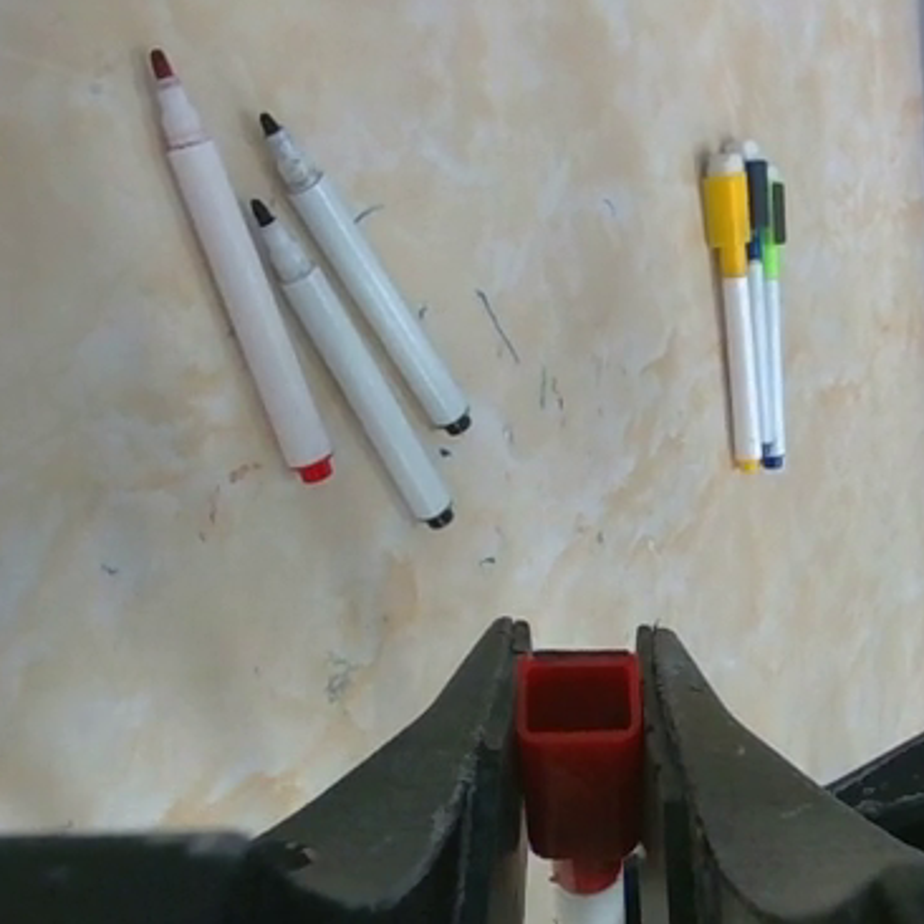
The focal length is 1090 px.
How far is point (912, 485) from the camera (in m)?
0.583
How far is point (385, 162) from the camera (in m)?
0.253
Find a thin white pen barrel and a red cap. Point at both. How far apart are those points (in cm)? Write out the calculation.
Thin white pen barrel: at (314, 301), depth ≈ 23.0 cm
Red cap: at (581, 687), depth ≈ 11.8 cm
Gap in the image plane ≈ 8.5 cm
Depth gap = 23.0 − 11.8 = 11.2 cm
Straight-line distance = √(gap in the image plane² + depth gap²) = √(8.5² + 11.2²) = 14.1 cm
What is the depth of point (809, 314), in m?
0.457
